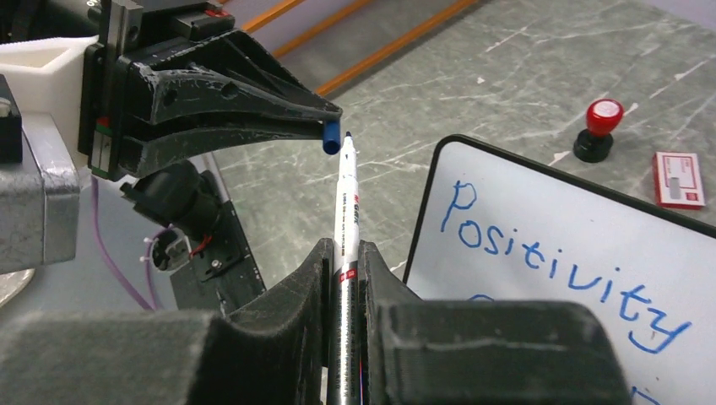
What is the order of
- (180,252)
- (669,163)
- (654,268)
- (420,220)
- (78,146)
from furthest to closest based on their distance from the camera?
(180,252) → (669,163) → (420,220) → (654,268) → (78,146)

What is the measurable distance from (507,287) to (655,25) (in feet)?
1.63

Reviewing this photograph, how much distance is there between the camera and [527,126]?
50.4 centimetres

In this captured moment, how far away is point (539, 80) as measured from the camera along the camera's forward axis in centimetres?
53.6

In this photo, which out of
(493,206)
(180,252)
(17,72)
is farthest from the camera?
(180,252)

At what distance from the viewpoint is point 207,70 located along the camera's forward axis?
6.53 inches

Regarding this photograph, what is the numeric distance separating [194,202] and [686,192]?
60.0 centimetres

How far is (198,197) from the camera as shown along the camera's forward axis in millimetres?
523

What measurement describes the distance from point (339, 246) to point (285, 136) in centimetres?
10.2

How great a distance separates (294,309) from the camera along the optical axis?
79 millimetres

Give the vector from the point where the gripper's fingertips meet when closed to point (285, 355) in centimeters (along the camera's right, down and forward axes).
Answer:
(-0.7, 0.6, -9.1)

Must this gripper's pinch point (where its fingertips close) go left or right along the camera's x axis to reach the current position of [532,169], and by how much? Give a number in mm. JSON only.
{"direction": "right", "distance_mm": 125}

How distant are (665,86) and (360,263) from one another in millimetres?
557

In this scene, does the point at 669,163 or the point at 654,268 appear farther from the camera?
the point at 669,163

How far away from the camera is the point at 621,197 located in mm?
231

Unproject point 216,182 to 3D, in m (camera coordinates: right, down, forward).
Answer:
(-0.249, -0.031, 0.613)

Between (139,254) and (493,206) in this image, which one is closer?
(493,206)

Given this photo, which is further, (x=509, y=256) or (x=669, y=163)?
(x=669, y=163)

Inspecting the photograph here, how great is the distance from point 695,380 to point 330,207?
40.9 centimetres

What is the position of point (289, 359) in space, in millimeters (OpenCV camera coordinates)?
(-13, 26, 61)

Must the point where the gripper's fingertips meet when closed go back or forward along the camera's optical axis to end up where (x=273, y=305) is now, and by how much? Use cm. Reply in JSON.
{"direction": "back", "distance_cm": 6.8}

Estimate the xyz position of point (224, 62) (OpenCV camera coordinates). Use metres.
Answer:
(-0.077, -0.076, 0.201)

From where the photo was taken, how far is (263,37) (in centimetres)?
69.3

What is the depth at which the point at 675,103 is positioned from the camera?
45.9 centimetres

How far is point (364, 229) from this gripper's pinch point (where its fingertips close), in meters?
0.35

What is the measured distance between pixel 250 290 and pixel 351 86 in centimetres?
37.9

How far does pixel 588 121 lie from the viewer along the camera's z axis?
41.3 cm
